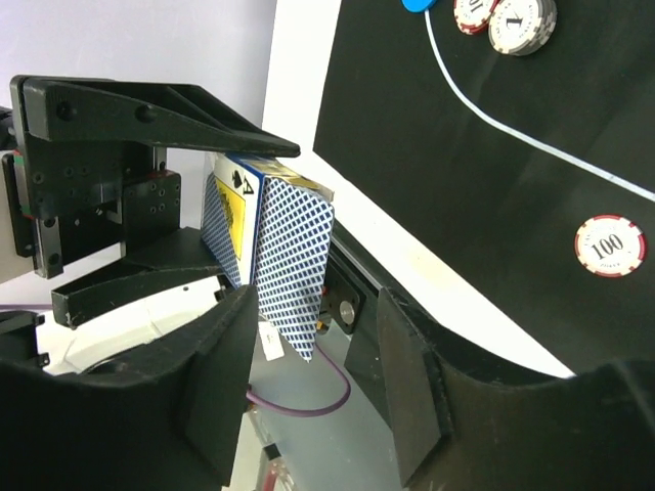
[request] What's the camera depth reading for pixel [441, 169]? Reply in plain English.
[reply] Around 14 in.
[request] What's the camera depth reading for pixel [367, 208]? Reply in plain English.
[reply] Around 18 in.
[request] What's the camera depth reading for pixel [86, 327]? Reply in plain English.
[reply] Around 17 in.
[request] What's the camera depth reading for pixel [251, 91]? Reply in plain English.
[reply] Around 26 in.
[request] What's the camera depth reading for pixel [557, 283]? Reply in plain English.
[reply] Around 11 in.
